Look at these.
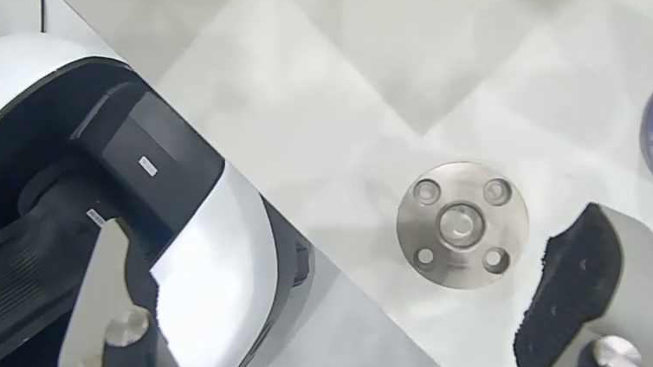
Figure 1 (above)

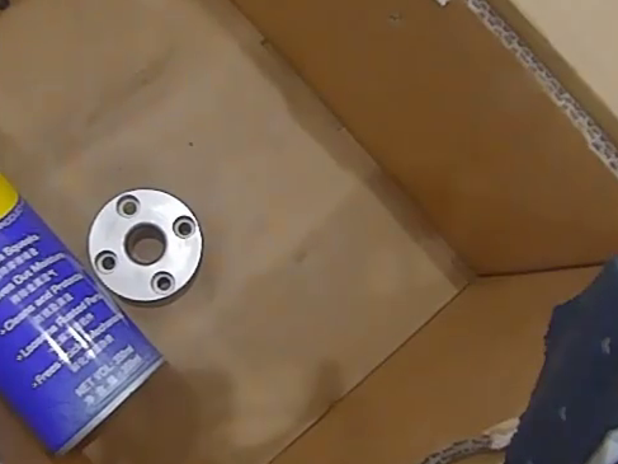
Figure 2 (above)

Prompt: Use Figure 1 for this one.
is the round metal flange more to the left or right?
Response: right

